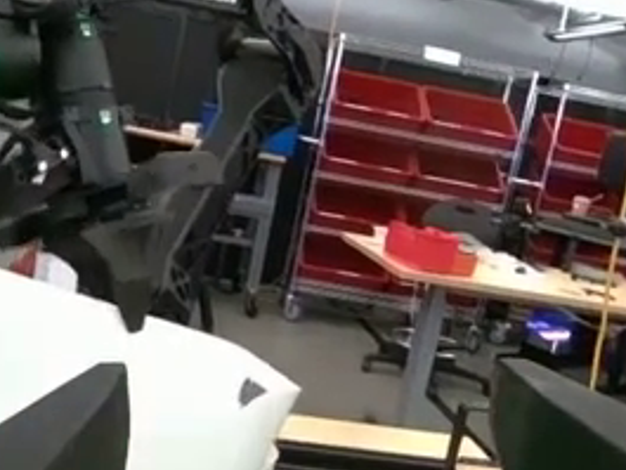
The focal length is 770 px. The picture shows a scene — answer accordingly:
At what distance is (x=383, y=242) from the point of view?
2.651m

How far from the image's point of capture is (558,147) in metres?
4.342

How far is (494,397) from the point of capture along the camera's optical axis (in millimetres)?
109

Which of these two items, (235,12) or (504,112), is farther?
(504,112)

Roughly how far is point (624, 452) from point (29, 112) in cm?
41.3

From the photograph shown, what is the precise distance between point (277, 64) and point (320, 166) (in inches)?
130.62

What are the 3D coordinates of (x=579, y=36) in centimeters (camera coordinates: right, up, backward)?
(163.7, 122.6, -493.4)

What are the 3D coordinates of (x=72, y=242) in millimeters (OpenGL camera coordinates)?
(-147, -4, -449)

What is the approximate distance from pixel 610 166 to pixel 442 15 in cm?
138.4

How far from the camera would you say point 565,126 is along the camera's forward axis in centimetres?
439.0

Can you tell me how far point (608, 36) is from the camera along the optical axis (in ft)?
16.319

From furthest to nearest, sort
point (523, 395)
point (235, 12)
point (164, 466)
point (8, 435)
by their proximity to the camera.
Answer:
point (235, 12) → point (164, 466) → point (523, 395) → point (8, 435)

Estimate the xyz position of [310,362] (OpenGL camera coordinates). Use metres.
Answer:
(-0.020, -0.604, -3.590)

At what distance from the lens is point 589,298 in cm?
251.4

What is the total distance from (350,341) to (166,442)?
12.317ft

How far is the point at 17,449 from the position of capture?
0.072 meters

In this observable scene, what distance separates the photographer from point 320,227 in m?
3.974

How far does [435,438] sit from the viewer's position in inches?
32.13

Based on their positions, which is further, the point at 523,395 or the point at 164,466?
the point at 164,466

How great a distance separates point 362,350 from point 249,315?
2.111 feet

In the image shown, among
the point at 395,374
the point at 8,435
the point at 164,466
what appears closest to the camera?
the point at 8,435

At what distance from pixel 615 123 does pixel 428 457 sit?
430.4cm
